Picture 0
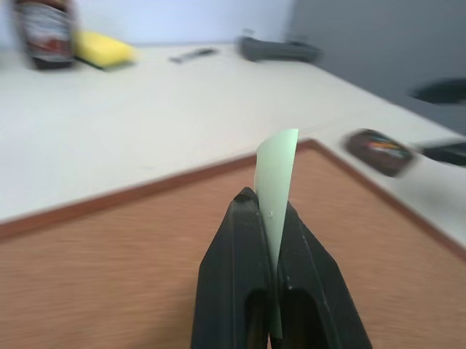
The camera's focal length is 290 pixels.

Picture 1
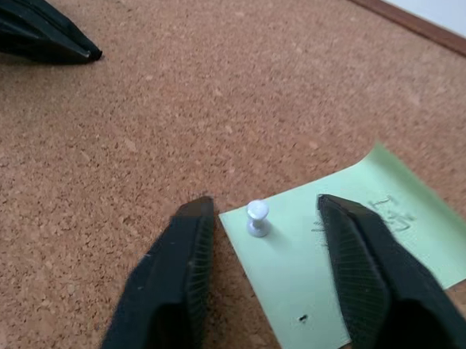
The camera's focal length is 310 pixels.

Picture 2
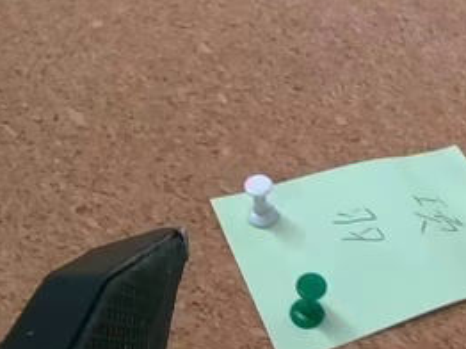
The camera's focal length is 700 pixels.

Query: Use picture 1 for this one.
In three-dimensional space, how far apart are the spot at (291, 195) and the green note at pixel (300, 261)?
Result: 2.5 centimeters
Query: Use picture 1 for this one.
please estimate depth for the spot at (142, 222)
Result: 10.5 centimeters
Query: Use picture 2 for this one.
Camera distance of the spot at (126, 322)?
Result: 8.3 centimeters
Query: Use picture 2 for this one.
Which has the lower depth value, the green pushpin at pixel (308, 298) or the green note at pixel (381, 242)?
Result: the green pushpin
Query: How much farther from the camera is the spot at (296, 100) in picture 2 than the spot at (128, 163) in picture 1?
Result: 9.5 centimeters
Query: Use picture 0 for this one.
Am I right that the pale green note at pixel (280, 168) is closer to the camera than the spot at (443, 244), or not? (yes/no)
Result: yes
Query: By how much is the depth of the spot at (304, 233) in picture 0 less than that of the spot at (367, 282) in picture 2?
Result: 9.6 centimeters
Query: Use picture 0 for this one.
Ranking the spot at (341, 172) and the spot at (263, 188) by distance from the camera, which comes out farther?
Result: the spot at (341, 172)
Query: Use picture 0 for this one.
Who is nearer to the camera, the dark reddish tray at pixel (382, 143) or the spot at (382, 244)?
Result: the spot at (382, 244)
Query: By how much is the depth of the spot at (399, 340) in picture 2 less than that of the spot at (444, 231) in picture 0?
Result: 15.8 centimeters
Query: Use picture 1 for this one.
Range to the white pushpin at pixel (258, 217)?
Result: 9.3 centimeters
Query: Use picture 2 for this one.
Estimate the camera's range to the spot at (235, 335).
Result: 15.5 centimeters
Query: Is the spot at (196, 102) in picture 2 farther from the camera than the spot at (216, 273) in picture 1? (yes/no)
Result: yes
